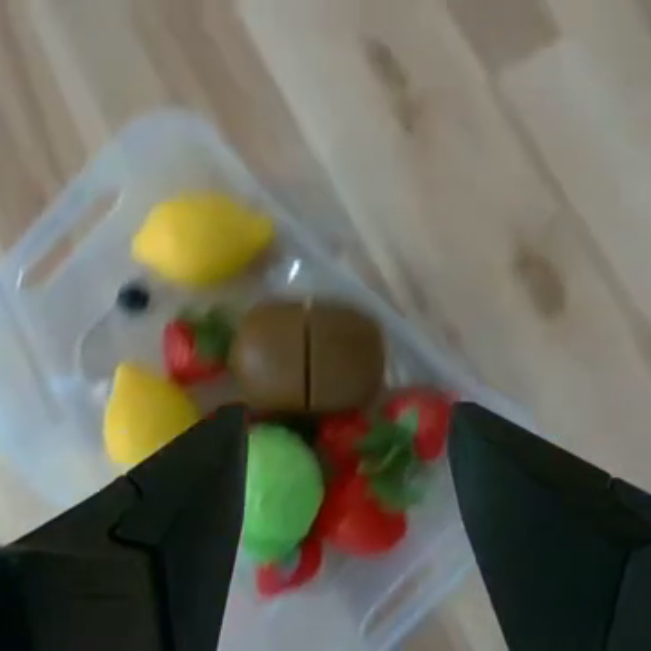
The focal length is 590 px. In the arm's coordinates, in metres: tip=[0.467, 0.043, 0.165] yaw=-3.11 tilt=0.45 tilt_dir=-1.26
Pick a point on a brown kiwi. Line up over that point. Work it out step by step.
Brown kiwi: at (306, 355)
Going straight down, the gripper lands at: (375, 402)
Error right in the picture ≈ -0.026 m
Error up in the picture ≈ 0.019 m
Picture right, in the arm's axes = (cos(yaw), sin(yaw)) = (cos(-3.11), sin(-3.11)) = (-1.000, -0.032)
Picture up, in the arm's axes = (-sin(yaw), cos(yaw)) = (0.032, -1.000)
Move = error right × picture right + error up × picture up = -0.026 × (-1.000, -0.032) + 0.019 × (0.032, -1.000) = (0.027, -0.018) m
New position = tip + move = (0.467, 0.043) + (0.027, -0.018) = (0.494, 0.025) m
Length of the move = √(0.027² + (-0.018)²) = 0.032 m
Lined up before the move (within 0.02 m)? 0.032 ≥ 0.02, so no
